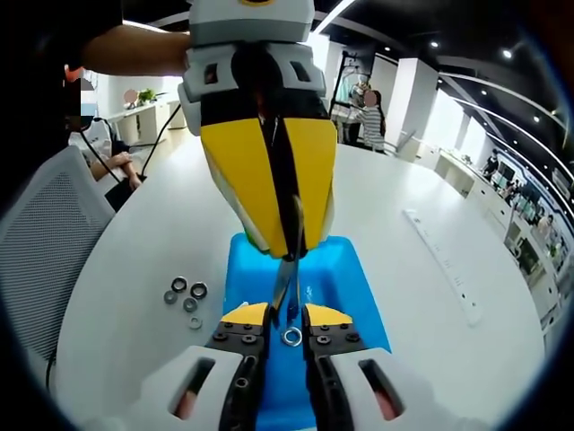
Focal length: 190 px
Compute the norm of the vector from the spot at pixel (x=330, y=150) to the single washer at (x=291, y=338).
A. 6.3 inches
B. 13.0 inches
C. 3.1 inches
A. 6.3 inches
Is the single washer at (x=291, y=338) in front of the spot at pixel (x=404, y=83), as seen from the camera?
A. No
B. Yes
B. Yes
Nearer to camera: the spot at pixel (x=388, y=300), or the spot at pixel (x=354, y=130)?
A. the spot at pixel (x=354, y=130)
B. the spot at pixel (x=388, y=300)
B. the spot at pixel (x=388, y=300)
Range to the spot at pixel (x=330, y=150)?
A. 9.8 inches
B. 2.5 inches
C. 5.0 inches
B. 2.5 inches
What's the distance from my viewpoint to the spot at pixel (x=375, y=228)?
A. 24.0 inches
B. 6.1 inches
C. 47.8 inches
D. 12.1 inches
D. 12.1 inches
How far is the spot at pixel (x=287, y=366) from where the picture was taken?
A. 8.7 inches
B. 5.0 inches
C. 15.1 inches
B. 5.0 inches
